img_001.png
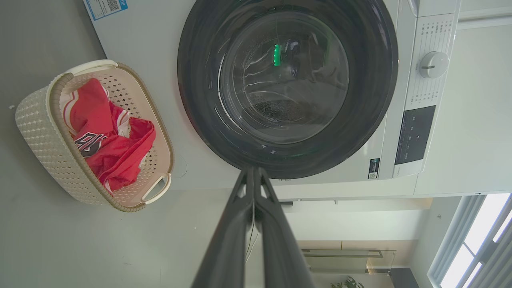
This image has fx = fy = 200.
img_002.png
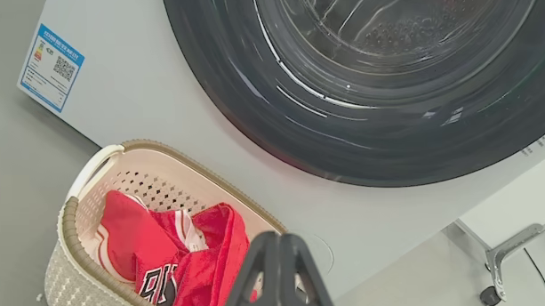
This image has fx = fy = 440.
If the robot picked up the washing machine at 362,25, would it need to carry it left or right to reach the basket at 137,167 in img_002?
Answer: Left
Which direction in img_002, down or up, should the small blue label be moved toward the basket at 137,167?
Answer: Down
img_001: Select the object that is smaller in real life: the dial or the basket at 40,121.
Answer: The dial
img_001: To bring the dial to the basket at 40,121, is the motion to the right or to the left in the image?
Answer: Left
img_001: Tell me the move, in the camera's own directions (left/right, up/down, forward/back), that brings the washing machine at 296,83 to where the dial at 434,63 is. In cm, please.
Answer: Right by 29.4 cm, up by 2.0 cm, back by 8.6 cm
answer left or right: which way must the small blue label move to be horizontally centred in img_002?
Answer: Right
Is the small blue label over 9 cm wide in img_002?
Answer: No
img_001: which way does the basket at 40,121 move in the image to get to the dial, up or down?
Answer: Up
